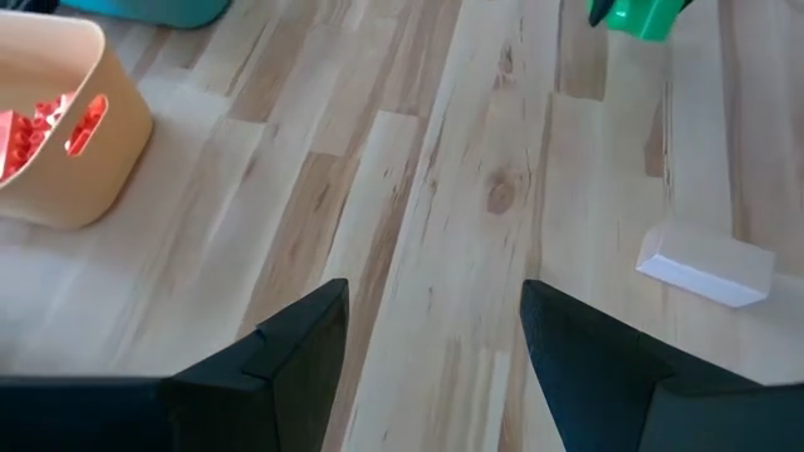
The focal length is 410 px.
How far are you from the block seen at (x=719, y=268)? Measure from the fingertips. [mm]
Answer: About 212 millimetres.
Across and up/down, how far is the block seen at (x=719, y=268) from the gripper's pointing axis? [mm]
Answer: Aligning the claw with the block seen at (x=719, y=268) in the gripper's frame takes 172 millimetres right and 45 millimetres down.
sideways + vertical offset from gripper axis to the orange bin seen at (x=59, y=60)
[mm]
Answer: Aligning the claw with the orange bin seen at (x=59, y=60) in the gripper's own frame takes 288 millimetres left and 73 millimetres up.
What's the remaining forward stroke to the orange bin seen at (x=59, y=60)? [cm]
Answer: Approx. 25.3 centimetres.
